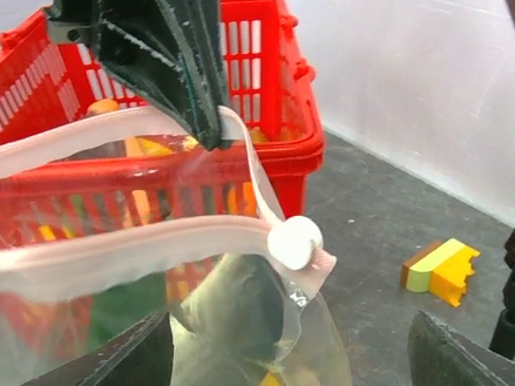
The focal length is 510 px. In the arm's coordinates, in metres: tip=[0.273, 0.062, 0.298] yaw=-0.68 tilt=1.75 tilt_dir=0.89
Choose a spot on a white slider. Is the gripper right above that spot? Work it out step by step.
White slider: at (295, 241)
Spot straight below the gripper: below the image
Error right in the image: about 0.002 m
Error up in the image: about 0.028 m
Image right, in the arm's axes = (cos(yaw), sin(yaw)) = (cos(-0.68), sin(-0.68)) = (0.778, -0.629)
Image up, in the arm's axes = (-sin(yaw), cos(yaw)) = (0.629, 0.778)
Move = error right * image right + error up * image up = 0.002 * (0.778, -0.629) + 0.028 * (0.629, 0.778) = (0.019, 0.021) m
Target = tip + move = (0.273, 0.062) + (0.019, 0.021) = (0.292, 0.083) m
Distance to move = sqrt(0.019^2 + 0.021^2) = 0.028 m
Lined up (within 0.02 m)? 0.028 >= 0.02, so no
